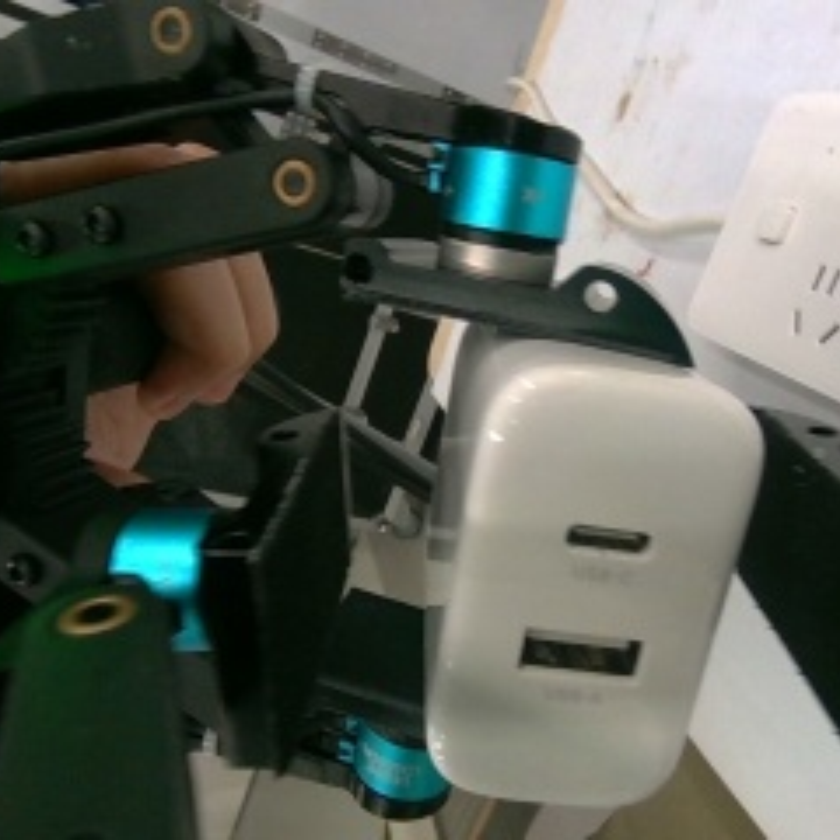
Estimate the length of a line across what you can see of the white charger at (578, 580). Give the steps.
Physical size: about 2.3 cm
Endpoints: (452, 555), (720, 609)
Size in pixels = sqrt((720 - 452)^2 + (609 - 555)^2) = 273 px
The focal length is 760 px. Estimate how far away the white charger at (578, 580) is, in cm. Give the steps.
Depth = focal length * physical size / size in pixels = 760 * 2.3 / 273 = 6.4 cm
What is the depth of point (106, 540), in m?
0.088
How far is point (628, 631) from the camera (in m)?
0.064
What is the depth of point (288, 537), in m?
0.086
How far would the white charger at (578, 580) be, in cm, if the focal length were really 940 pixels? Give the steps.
Depth = focal length * physical size / size in pixels = 940 * 2.3 / 273 = 7.9 cm
